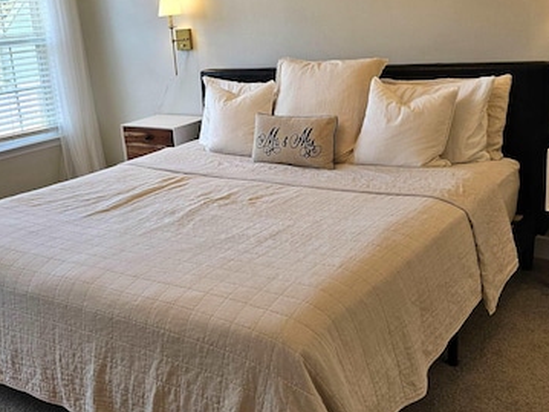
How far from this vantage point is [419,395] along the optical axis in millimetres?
1990

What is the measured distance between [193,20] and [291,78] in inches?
47.8

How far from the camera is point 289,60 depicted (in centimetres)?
351

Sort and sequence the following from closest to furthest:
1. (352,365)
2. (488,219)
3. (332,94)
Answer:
(352,365) < (488,219) < (332,94)

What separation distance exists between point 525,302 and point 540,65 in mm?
1105

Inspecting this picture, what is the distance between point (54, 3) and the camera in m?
4.46

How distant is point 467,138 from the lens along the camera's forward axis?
298cm

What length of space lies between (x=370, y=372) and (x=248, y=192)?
1138mm

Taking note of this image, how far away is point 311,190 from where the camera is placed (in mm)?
2707

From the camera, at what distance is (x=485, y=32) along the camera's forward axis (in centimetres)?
327

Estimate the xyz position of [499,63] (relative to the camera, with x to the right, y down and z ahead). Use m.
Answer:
(1.10, -0.71, 3.16)

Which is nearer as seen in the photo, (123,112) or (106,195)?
(106,195)

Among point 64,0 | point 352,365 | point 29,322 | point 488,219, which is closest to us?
point 352,365

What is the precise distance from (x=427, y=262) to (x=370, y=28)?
1879 mm

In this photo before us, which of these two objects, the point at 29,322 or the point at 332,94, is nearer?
the point at 29,322

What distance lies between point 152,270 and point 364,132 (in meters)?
1.50

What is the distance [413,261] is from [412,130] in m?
1.02

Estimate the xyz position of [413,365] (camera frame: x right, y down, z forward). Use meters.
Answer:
(0.41, 0.48, 1.98)

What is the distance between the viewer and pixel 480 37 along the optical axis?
3285 mm

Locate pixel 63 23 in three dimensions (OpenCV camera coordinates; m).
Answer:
(-1.61, -1.39, 4.52)

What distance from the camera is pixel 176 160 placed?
338 cm

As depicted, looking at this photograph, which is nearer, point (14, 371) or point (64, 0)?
point (14, 371)

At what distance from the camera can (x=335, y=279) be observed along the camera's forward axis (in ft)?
5.93
